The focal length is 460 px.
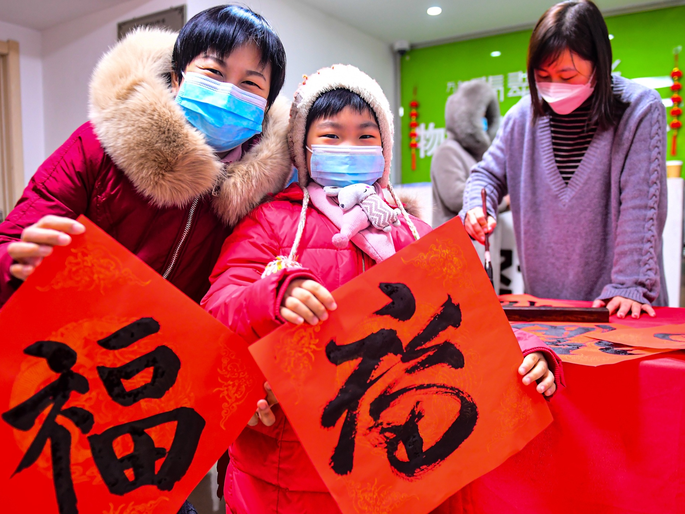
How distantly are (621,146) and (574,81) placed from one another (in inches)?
9.2

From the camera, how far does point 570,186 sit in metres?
1.43

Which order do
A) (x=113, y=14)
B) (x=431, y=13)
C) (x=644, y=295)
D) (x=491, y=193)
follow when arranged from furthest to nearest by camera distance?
1. (x=431, y=13)
2. (x=113, y=14)
3. (x=491, y=193)
4. (x=644, y=295)

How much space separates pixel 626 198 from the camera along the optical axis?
4.18 feet

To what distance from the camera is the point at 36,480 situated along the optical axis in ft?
1.79

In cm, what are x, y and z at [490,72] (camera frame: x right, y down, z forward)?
(153, -190, 468)

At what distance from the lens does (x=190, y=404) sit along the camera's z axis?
0.63 m

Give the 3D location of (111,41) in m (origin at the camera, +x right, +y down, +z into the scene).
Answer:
(-1.65, -1.54, 3.29)

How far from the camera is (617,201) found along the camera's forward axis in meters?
1.34

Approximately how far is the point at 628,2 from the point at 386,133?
4.45m

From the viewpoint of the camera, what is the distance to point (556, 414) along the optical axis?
0.80 m

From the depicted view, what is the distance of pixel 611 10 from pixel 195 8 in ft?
12.3

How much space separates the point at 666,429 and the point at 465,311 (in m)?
0.39

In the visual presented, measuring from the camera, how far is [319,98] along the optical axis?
893 millimetres

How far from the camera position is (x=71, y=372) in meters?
0.57

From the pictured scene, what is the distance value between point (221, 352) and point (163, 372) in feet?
0.26

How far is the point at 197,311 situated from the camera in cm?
63

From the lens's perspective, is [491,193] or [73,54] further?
[73,54]

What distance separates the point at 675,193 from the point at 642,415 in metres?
2.54

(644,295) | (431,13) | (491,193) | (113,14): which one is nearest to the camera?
(644,295)

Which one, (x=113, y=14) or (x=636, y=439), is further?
(x=113, y=14)

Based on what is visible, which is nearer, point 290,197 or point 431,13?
point 290,197

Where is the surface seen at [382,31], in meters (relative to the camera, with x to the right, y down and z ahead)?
(0.42, -2.34, 4.72)
